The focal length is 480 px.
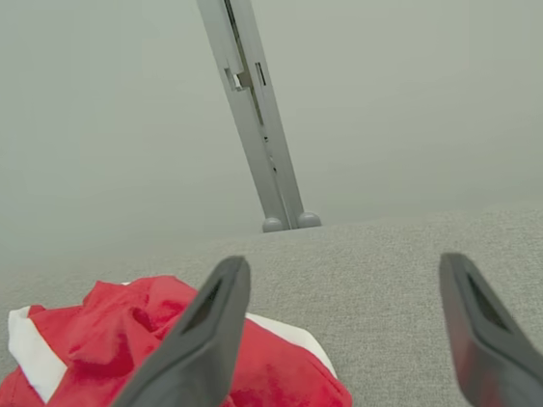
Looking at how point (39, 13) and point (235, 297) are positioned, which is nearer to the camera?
point (235, 297)

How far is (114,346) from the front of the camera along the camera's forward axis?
0.25 m

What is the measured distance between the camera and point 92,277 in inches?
20.18

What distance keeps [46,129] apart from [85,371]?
2.422ft

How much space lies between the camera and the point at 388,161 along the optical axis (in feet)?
2.53

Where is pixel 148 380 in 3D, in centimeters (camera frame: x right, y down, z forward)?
(-1.9, 2.8, 7.6)

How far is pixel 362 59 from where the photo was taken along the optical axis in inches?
28.26

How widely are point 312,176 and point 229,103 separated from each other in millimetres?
180

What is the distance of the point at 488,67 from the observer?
67.7 centimetres

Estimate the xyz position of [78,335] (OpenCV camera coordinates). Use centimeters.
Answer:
(-12.8, 8.9, 32.8)

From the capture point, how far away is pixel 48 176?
93.8 cm

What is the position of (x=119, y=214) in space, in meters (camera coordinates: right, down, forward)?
(-0.285, 0.023, 0.938)

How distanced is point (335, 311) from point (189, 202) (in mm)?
592

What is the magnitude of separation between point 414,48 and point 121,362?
61.1cm

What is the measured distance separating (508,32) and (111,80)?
62.5 centimetres

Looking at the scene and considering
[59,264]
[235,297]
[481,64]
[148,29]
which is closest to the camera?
[235,297]

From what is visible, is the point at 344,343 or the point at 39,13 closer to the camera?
the point at 344,343

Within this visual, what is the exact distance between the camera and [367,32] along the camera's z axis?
2.296ft

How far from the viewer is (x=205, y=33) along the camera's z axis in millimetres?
762

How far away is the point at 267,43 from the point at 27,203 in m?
0.57

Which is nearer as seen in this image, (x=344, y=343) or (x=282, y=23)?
(x=344, y=343)

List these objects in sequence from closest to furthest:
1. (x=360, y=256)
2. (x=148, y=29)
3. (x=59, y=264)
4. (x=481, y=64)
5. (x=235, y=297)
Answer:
1. (x=235, y=297)
2. (x=360, y=256)
3. (x=59, y=264)
4. (x=481, y=64)
5. (x=148, y=29)

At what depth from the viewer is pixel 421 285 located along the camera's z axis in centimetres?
33.7
